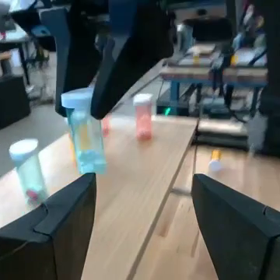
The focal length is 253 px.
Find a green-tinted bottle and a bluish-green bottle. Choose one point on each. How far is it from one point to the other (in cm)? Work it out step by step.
Green-tinted bottle: at (28, 169), depth ≈ 24.5 cm
Bluish-green bottle: at (85, 130), depth ≈ 17.1 cm
Offset in the image plane ≈ 7.6 cm
Depth offset = 24.5 - 17.1 = 7.4 cm
Distance = √(offset in the image plane² + depth offset²) = √(7.6² + 7.4²) = 10.6 cm
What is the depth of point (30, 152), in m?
0.238
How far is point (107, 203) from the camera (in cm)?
25.1
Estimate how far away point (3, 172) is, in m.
2.253
